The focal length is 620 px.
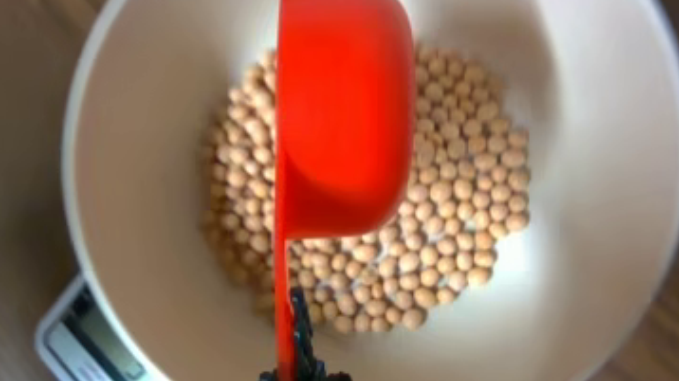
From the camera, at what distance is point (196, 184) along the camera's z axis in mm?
228

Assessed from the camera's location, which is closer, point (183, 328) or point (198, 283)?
point (183, 328)

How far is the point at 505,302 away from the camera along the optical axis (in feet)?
0.682

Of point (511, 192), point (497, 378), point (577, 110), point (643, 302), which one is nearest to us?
point (643, 302)

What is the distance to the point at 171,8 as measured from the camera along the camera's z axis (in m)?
0.194

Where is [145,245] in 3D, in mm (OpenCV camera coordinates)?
(-64, 18, 195)

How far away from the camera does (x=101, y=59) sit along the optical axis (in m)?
0.181

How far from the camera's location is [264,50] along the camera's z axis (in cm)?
23.1

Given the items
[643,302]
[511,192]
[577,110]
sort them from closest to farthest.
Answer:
[643,302] < [577,110] < [511,192]

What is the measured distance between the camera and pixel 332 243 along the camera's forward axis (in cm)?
22.4

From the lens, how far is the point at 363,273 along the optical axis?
221mm

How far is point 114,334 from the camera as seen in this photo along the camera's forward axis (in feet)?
0.837

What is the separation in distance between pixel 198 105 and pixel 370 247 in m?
0.081

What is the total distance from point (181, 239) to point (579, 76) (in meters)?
0.139

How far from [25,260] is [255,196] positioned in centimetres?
13.7

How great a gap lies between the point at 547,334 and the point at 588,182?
0.050 meters

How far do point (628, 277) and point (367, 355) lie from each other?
0.087 metres

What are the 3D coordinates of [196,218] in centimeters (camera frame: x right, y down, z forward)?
(-5.4, 1.1, 22.6)

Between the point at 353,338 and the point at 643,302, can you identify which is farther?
the point at 353,338

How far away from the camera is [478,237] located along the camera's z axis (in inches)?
8.62

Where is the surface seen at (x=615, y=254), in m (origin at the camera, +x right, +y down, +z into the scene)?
(0.074, 0.018, 0.172)

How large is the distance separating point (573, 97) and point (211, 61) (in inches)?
4.78

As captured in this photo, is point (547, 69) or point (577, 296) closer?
point (577, 296)
